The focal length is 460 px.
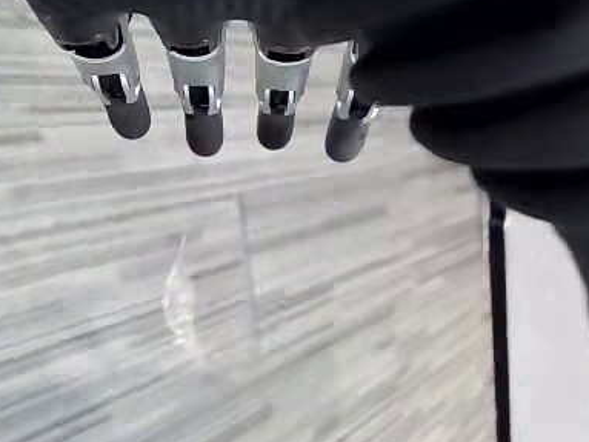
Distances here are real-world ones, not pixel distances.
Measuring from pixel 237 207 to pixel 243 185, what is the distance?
38 millimetres

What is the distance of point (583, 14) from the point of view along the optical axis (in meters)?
0.042

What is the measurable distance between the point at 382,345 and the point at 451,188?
47.4 centimetres

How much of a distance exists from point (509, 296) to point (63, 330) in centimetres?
140.2

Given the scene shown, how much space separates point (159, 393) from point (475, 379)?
1.097 metres

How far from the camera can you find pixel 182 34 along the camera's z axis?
96mm

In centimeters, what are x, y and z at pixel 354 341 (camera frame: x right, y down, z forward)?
(12.9, 26.1, 102.9)

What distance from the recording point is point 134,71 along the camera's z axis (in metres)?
0.135

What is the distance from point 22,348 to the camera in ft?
1.902

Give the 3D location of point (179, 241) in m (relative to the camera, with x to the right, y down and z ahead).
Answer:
(-0.179, 0.030, 0.714)

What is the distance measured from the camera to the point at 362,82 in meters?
0.073

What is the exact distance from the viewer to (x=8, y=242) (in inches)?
21.94

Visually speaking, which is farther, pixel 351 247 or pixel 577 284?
pixel 577 284

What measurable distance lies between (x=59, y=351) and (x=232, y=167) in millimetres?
362

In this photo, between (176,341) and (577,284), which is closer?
(176,341)

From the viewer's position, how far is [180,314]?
0.727 metres

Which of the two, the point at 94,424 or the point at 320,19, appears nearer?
the point at 320,19

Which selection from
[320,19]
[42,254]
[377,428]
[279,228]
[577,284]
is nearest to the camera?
[320,19]

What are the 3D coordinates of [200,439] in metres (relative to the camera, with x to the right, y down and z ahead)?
(-0.153, 0.352, 0.772)

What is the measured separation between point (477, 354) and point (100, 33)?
5.124 ft

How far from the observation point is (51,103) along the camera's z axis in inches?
22.52

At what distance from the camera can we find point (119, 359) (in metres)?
0.666

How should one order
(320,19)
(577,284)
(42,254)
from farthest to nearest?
1. (577,284)
2. (42,254)
3. (320,19)
